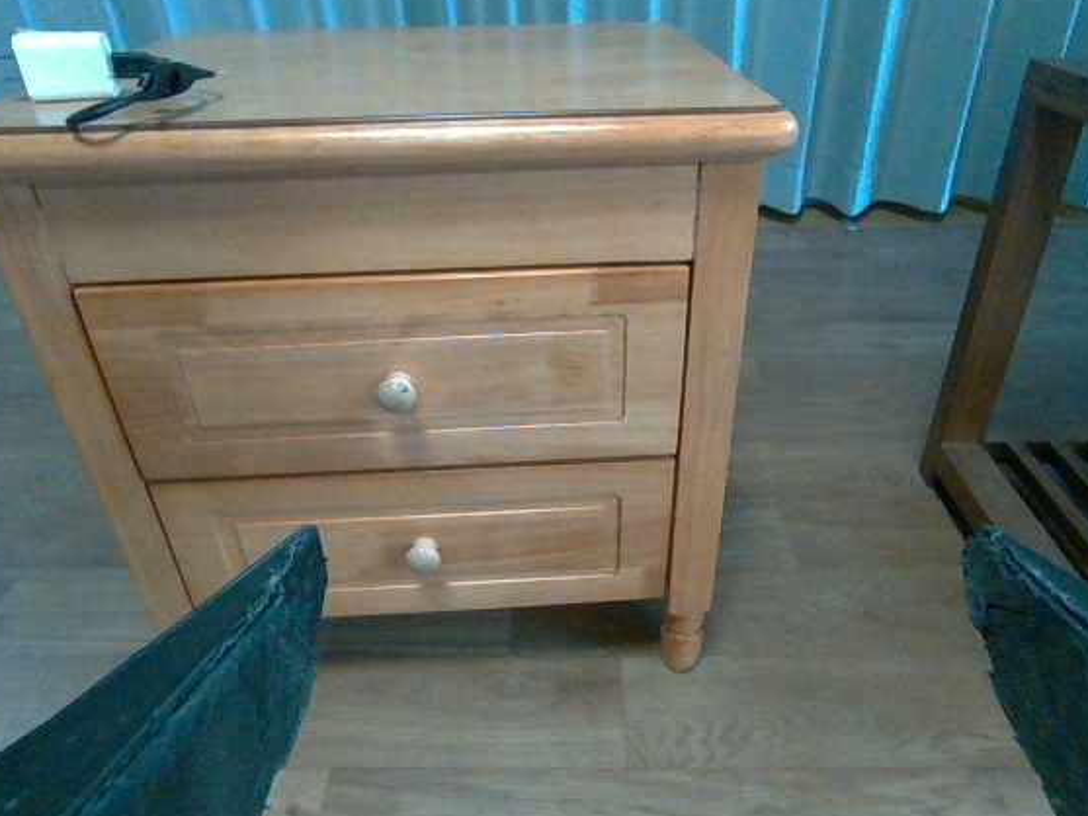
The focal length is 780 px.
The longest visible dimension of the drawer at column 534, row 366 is 37 cm.
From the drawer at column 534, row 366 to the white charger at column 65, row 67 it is 32 cm.
